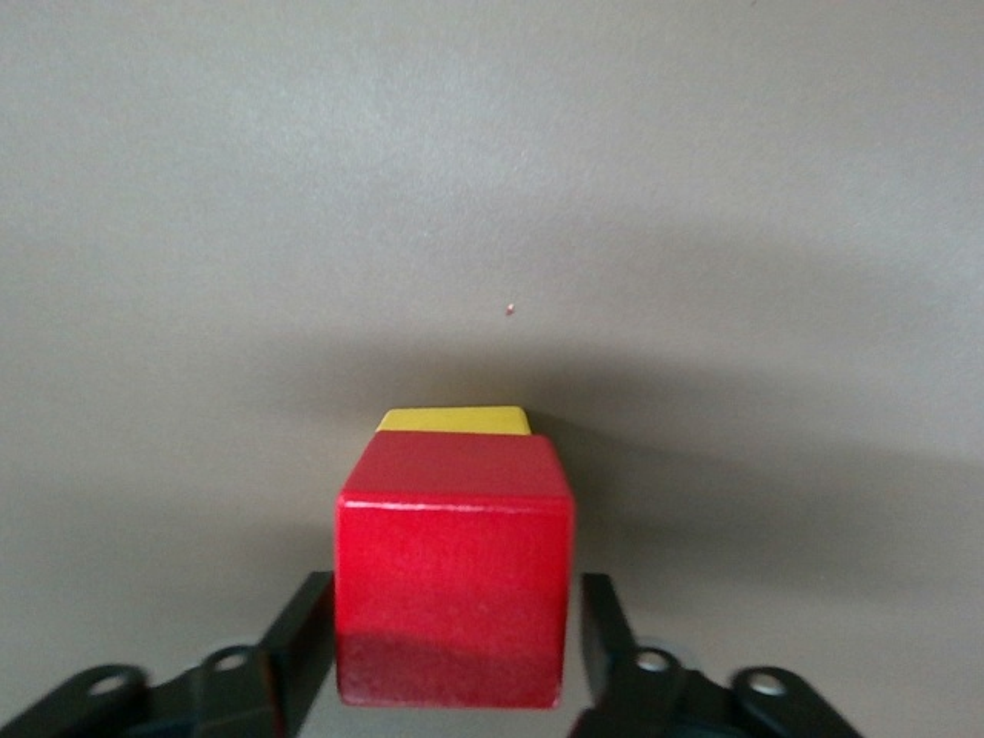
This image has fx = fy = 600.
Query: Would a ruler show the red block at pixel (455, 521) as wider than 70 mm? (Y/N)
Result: N.
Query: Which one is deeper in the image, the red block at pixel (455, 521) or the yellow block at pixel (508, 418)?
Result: The yellow block.
